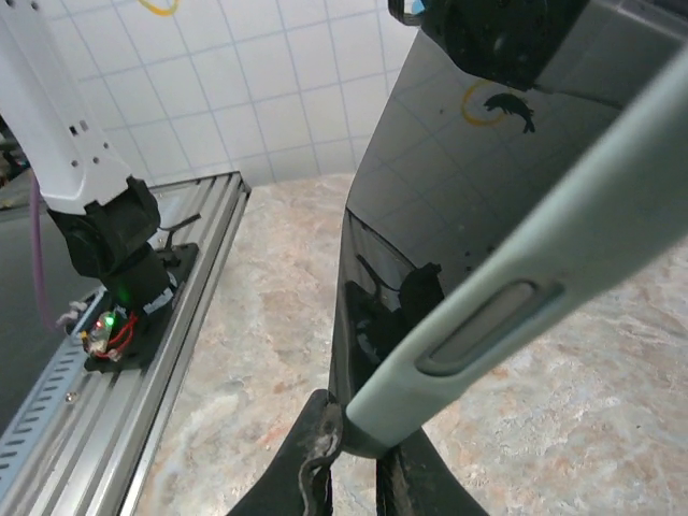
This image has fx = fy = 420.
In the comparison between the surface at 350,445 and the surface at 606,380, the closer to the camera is the surface at 350,445.
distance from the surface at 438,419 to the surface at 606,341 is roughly 6.2 inches
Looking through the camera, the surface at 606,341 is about 13.5 inches away.
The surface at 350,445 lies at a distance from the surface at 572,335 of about 13.3 inches.
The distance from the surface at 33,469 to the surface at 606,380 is 18.3 inches.
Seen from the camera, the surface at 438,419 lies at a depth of 12.4 inches.
